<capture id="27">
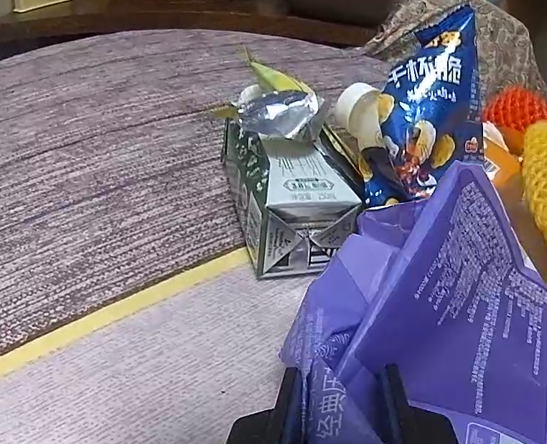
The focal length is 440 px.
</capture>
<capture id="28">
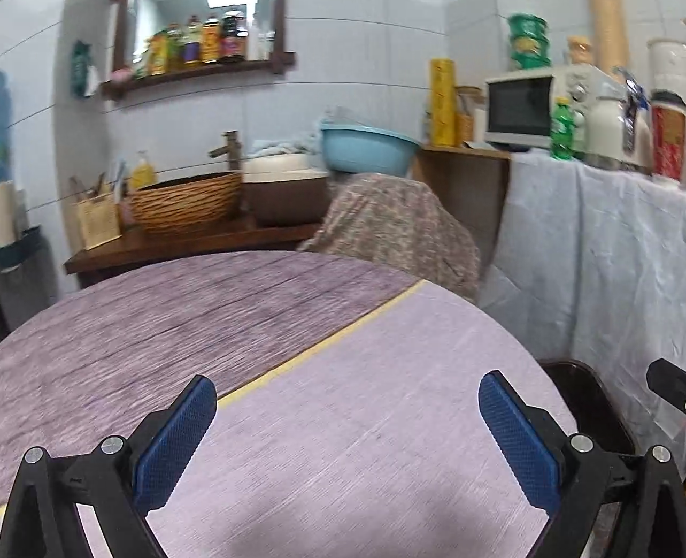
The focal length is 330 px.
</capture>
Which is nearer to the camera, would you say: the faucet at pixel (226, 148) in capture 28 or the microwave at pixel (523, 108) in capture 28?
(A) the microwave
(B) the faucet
A
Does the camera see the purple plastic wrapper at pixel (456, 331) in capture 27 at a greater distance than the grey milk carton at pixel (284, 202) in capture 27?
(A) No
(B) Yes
A
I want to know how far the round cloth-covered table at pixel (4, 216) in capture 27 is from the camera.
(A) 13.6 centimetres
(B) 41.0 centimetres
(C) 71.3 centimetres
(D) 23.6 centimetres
D
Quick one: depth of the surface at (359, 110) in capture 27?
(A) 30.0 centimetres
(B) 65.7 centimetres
A
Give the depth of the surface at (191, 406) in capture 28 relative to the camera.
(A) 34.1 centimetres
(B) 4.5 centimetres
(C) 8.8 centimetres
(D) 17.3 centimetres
C
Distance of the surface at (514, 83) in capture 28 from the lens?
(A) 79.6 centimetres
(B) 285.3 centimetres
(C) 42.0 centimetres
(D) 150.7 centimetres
A
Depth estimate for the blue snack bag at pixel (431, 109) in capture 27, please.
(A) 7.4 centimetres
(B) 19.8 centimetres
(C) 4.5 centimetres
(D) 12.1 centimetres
B
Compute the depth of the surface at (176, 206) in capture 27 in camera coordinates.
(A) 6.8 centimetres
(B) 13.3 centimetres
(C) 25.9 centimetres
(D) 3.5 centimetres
C
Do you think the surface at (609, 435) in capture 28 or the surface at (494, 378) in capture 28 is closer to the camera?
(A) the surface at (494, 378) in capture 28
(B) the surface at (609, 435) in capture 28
A
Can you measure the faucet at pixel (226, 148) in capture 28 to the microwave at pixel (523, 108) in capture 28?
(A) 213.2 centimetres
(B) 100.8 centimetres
B
